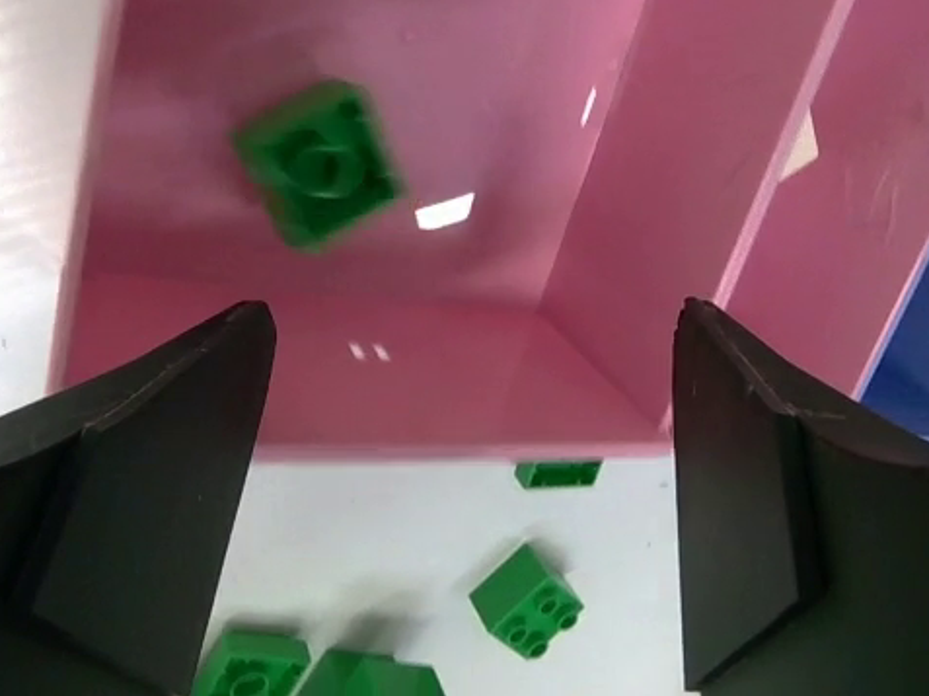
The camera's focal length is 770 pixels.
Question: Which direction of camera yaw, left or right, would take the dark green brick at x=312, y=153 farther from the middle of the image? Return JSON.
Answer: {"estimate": "right"}

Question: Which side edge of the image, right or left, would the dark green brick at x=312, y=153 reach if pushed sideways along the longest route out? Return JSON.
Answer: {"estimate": "right"}

